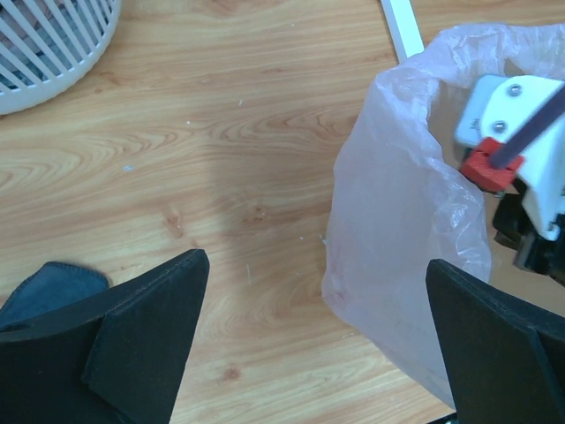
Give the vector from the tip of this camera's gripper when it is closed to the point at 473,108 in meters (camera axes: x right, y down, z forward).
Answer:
(0.077, -0.069, 0.023)

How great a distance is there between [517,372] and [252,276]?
0.356 meters

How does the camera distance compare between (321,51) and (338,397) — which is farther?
(321,51)

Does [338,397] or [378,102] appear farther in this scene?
[338,397]

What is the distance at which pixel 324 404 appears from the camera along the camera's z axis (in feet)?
1.323

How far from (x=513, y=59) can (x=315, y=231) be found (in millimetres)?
280

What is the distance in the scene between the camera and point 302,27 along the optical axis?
48.2cm

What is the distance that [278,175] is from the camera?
0.445 m

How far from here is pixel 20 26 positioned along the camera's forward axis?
308mm

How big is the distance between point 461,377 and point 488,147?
9.9cm

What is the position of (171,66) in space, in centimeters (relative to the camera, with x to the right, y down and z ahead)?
(-12.7, -16.9, 45.6)

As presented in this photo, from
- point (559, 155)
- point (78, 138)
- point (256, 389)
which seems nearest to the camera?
point (559, 155)

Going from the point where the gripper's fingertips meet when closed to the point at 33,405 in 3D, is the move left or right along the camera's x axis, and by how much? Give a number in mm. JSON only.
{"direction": "left", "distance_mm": 54}

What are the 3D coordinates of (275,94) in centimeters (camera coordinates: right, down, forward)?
(-0.7, -14.0, 46.2)

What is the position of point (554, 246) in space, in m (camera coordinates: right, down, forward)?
(0.140, 0.018, 0.182)

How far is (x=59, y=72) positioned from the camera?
0.381 m

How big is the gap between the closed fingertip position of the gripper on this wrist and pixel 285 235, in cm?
28.5

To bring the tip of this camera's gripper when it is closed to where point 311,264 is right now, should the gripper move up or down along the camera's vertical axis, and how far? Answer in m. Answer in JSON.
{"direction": "down", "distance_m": 0.039}

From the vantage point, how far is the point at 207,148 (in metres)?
0.443

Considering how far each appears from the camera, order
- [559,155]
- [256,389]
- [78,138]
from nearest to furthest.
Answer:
[559,155], [256,389], [78,138]

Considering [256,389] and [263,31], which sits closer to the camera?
[256,389]

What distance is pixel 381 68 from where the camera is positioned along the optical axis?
48.3 centimetres

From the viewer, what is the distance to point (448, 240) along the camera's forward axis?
0.171 metres

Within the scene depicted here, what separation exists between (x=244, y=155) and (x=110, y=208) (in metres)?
0.153

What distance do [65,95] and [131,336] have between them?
1.399 feet

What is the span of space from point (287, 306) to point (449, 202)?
11.16 inches

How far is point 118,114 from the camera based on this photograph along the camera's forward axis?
44.0cm
